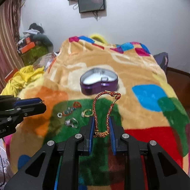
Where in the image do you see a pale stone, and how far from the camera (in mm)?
(87, 113), 186 mm

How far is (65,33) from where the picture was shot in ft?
4.283

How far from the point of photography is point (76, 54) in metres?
0.559

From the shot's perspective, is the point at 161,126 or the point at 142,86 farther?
the point at 142,86

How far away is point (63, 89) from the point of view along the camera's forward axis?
253 mm

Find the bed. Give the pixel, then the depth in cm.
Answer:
(103,58), 35.0 cm

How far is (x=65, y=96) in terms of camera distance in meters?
0.235

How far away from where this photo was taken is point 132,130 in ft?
0.463

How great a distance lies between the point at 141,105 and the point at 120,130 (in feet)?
0.404

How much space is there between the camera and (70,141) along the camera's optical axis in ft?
0.229

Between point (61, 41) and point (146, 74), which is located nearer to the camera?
point (146, 74)

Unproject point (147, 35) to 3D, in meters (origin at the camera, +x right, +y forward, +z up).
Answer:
(0.814, 1.014, 0.957)

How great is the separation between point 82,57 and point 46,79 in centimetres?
19.6

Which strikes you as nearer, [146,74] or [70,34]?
[146,74]

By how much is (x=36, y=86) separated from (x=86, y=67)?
0.195 meters

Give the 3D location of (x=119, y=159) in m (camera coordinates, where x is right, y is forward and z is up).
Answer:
(0.036, 0.111, -0.101)

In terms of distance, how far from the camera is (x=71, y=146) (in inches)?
2.48

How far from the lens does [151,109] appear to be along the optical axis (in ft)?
0.553

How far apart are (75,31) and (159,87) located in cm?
158.7

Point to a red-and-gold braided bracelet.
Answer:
(103, 108)

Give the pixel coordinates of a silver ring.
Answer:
(71,123)
